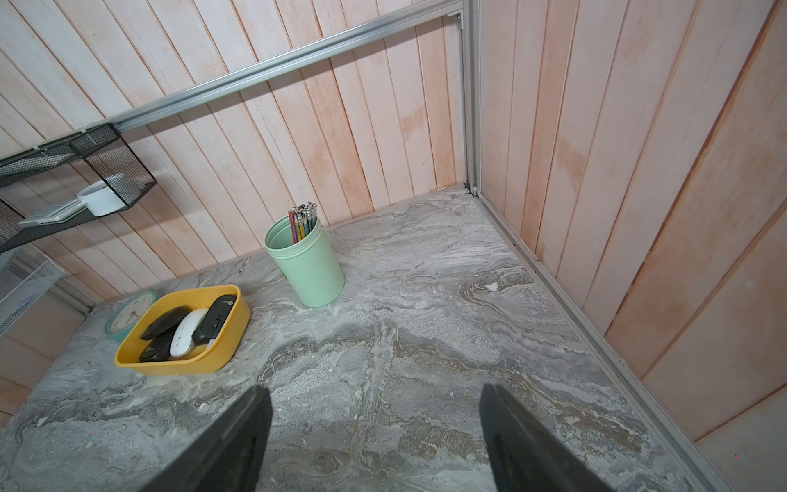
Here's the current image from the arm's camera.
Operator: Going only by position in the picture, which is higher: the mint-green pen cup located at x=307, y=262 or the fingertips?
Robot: the mint-green pen cup located at x=307, y=262
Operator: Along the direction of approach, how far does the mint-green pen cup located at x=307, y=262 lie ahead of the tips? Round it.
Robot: 38 cm
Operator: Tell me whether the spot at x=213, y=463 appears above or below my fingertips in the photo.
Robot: below
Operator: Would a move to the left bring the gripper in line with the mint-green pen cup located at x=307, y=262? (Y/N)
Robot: Y
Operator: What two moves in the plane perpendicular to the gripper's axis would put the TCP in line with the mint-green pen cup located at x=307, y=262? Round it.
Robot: left 13 cm, down 17 cm
